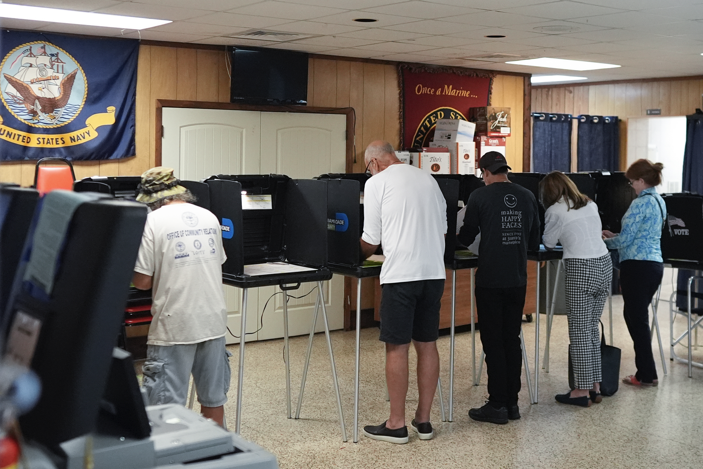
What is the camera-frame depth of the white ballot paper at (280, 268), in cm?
364.6
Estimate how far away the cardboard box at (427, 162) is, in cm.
673.8
